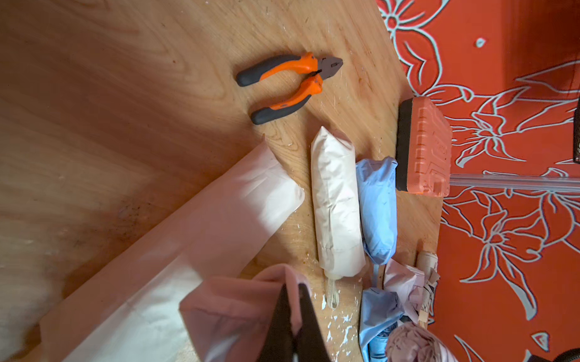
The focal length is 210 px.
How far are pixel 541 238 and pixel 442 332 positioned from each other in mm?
421

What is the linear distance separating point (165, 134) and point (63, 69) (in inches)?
2.31

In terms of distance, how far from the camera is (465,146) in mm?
677

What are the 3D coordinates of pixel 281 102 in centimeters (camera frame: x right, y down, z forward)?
(-0.8, -7.6, 21.5)

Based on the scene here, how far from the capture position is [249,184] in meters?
0.159

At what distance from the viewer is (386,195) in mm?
322

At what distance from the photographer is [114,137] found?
5.46 inches

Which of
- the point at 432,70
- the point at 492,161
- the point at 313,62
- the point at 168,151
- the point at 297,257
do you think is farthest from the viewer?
the point at 492,161

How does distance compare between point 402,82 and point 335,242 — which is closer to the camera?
point 335,242

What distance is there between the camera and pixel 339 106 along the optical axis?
12.13 inches

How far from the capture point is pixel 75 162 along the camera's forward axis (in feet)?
0.419

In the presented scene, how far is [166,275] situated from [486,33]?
0.607m

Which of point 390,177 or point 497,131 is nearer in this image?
point 390,177

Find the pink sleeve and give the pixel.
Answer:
(238, 312)

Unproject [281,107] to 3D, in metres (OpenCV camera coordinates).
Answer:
(-0.008, -0.070, 0.211)

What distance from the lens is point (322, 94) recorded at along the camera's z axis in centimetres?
28.0

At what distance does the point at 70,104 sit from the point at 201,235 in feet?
0.339

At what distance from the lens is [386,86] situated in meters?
0.417
